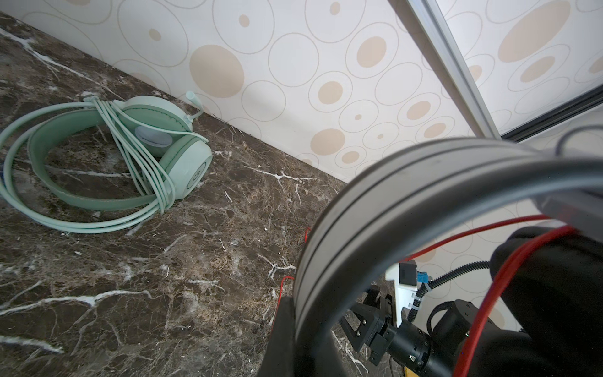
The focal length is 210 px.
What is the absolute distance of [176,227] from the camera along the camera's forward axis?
34.8cm

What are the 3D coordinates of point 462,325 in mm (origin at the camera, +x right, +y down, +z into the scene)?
(218, 171, 282)

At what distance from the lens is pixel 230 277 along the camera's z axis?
37.2 centimetres

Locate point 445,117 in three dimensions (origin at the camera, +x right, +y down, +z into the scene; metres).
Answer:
(0.409, -0.184, 0.587)

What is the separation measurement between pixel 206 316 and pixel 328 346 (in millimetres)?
332

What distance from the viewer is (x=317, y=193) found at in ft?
2.142

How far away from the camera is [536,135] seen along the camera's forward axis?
0.618 metres

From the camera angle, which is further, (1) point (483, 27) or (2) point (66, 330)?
(1) point (483, 27)

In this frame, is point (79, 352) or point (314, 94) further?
point (314, 94)

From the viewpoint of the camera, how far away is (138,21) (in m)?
0.351

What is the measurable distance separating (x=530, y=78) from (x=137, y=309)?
888mm

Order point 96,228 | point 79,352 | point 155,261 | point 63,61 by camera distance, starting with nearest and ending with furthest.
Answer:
1. point 79,352
2. point 96,228
3. point 155,261
4. point 63,61

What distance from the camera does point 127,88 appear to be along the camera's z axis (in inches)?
15.45

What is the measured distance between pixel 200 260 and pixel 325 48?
43.3cm

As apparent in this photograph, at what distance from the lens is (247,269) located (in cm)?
39.9

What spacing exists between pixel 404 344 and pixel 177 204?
418mm

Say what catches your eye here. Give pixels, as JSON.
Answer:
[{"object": "mint-green headphones", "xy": [130, 156]}]

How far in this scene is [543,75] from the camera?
0.496m
